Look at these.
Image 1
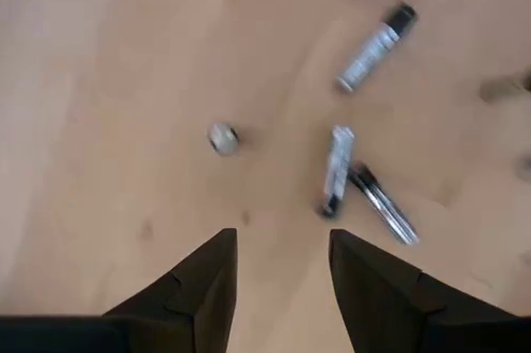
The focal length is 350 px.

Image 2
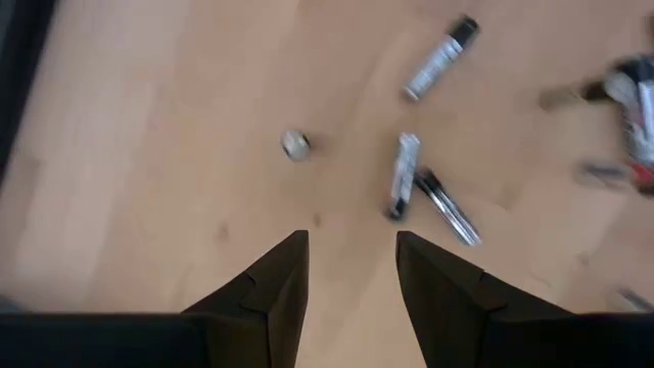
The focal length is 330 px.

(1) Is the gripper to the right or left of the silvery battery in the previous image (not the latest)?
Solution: left
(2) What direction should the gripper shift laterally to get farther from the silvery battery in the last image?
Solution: left
